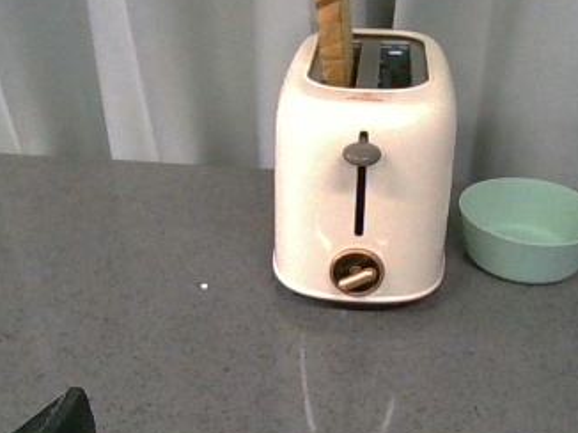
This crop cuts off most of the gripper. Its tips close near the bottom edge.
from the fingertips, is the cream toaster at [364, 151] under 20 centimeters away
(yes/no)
No.
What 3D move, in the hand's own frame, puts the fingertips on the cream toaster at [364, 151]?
Right: 2.9 centimeters, then down: 9.1 centimeters, then forward: 35.0 centimeters.
